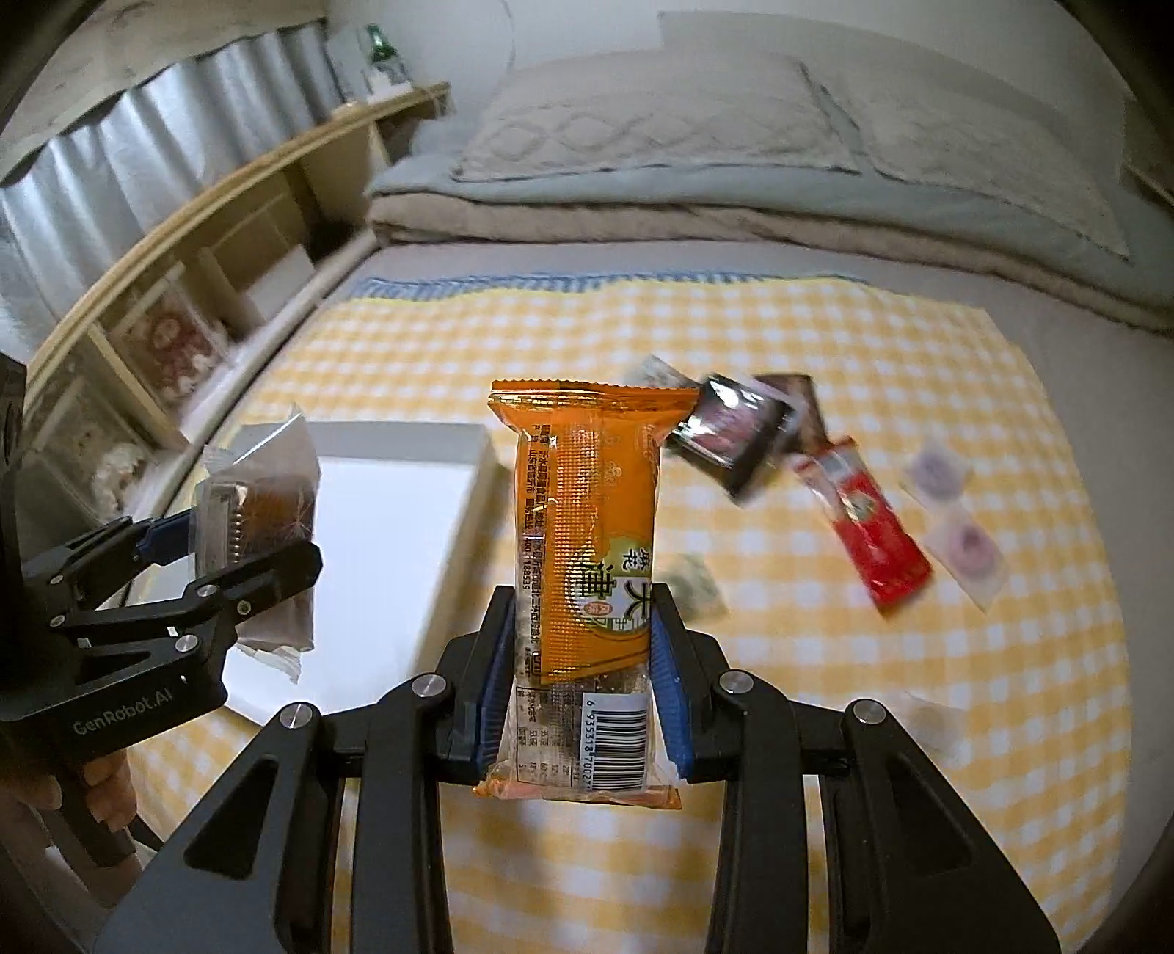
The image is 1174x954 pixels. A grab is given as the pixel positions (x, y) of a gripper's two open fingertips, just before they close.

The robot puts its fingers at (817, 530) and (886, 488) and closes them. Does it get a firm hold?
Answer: Yes

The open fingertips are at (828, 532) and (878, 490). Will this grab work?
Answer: Yes

